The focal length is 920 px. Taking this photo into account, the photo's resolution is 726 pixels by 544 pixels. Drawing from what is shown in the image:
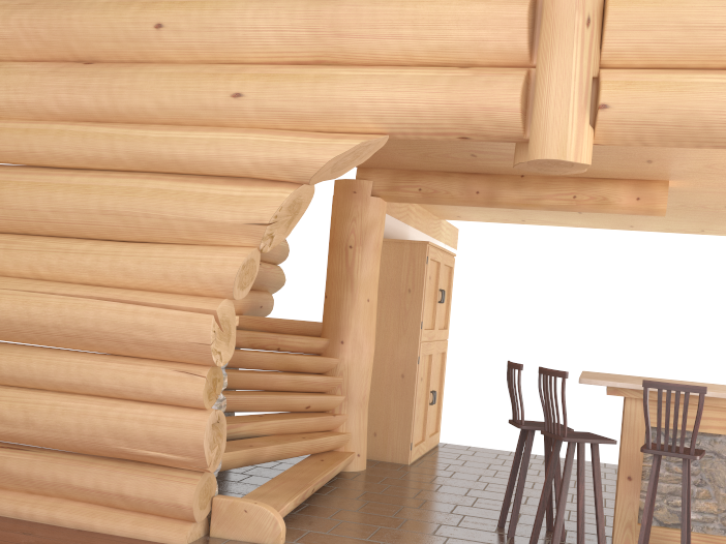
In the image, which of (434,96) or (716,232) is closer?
(434,96)

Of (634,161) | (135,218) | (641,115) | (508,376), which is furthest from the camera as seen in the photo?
(634,161)

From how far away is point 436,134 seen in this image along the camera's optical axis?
228 inches

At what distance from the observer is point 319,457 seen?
857 centimetres

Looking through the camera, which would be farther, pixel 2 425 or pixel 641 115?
pixel 2 425

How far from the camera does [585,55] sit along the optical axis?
5.41m

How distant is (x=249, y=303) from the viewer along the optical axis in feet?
31.9

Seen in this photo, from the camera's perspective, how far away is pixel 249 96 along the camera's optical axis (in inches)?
235

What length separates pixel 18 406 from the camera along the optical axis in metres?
6.27

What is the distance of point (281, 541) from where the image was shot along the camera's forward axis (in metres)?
6.08

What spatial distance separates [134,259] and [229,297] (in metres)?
0.72

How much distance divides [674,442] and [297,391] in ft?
12.9

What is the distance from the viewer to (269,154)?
5.93 m

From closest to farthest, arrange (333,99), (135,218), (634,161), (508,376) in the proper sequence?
(333,99) < (135,218) < (508,376) < (634,161)

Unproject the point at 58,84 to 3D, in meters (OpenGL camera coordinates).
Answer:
(-2.11, 1.30, -6.34)

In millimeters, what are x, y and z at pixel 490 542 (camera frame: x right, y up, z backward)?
(939, -1991, -6710)

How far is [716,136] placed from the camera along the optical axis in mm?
5320

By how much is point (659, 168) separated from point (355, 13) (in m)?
3.38

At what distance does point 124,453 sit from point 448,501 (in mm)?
3178

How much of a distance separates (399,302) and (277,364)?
167 cm

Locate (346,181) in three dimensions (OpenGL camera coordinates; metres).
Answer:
(-0.16, 0.90, -9.19)

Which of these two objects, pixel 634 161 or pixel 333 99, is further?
pixel 634 161

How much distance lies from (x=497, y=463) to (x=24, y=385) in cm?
578
